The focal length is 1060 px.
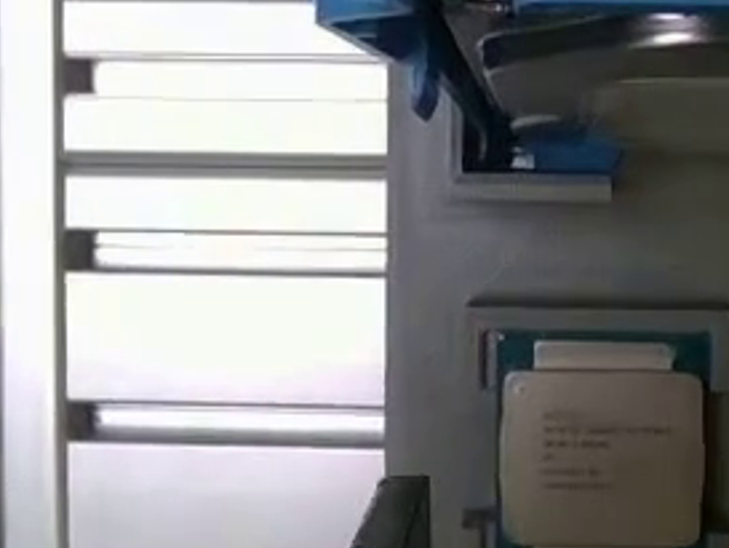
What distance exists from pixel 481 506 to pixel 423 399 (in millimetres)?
27

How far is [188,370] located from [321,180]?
5.4 centimetres

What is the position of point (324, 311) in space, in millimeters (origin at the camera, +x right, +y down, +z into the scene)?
(-8, 8, 244)

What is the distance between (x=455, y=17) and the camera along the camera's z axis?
3.57 inches

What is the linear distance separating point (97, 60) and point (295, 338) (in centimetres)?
7.8

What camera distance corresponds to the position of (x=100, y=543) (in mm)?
259

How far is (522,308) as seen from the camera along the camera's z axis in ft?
0.721

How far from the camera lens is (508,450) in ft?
0.718

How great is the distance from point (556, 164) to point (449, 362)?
0.050 m

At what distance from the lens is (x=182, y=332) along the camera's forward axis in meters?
0.251

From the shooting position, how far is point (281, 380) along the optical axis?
247mm

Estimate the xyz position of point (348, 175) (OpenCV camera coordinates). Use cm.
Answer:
(-0.3, -2.2, 23.9)

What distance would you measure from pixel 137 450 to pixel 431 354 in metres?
0.074

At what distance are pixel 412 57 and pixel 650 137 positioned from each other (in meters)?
0.100

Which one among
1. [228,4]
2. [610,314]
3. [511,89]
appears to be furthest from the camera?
[228,4]

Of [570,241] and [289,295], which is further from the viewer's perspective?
[289,295]

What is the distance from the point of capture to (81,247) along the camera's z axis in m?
0.255

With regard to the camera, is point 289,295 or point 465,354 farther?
point 289,295

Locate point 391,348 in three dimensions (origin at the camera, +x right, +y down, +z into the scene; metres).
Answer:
(0.006, 0.016, 0.235)

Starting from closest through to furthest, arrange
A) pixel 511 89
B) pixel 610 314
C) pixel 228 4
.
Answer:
pixel 511 89 → pixel 610 314 → pixel 228 4

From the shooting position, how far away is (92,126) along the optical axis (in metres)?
0.250

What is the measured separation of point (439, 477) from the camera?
0.235 meters

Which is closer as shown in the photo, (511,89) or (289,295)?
(511,89)
